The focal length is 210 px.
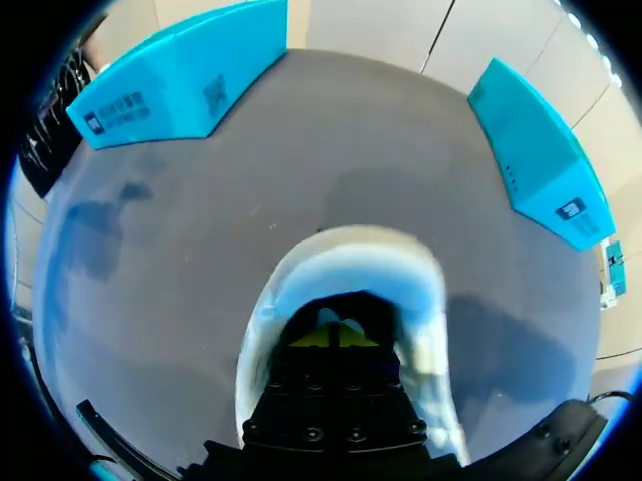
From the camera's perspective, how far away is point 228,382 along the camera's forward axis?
0.12 meters

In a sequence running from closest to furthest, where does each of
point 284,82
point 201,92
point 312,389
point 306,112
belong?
1. point 312,389
2. point 201,92
3. point 306,112
4. point 284,82

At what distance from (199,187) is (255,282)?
4.50 inches

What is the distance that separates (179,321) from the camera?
0.13 metres

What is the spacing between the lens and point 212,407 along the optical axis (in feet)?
0.37

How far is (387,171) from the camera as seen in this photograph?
0.20 metres

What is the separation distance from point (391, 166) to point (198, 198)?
0.650 ft

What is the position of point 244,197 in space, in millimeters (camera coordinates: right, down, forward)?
(-82, -44, 174)

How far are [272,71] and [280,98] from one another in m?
0.11

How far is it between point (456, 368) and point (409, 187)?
0.18m

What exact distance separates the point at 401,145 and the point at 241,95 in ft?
0.77

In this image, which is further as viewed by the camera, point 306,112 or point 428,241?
point 306,112

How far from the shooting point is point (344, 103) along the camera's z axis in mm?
235

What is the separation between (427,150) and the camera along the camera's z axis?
224 mm

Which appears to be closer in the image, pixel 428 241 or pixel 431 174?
pixel 428 241

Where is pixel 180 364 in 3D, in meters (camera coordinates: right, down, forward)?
(-0.130, 0.099, 0.120)

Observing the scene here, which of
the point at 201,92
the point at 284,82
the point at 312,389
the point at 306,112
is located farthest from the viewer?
the point at 284,82

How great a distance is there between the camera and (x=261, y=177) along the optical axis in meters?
0.18

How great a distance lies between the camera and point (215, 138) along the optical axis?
19.4 cm

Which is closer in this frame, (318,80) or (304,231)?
(304,231)

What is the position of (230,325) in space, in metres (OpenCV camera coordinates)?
(-0.080, 0.060, 0.140)

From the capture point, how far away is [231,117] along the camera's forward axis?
0.21 m

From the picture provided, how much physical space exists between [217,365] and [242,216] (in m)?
0.13
